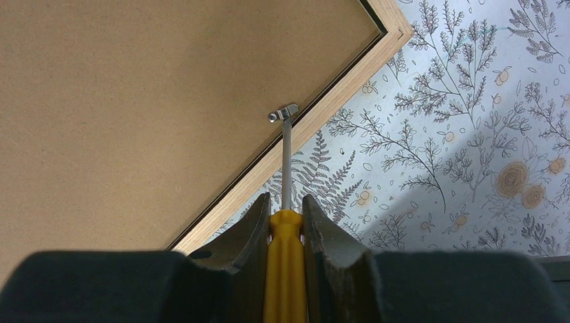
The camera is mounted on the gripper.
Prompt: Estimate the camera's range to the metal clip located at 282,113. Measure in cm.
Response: That's 21.3 cm.

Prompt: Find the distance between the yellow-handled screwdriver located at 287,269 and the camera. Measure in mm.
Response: About 105 mm.

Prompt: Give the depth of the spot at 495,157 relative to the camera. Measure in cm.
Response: Estimated at 27.9 cm.

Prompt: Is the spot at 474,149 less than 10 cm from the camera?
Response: nope

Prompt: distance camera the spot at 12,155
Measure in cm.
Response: Roughly 18.2 cm.

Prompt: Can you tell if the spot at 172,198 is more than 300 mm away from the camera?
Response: nope

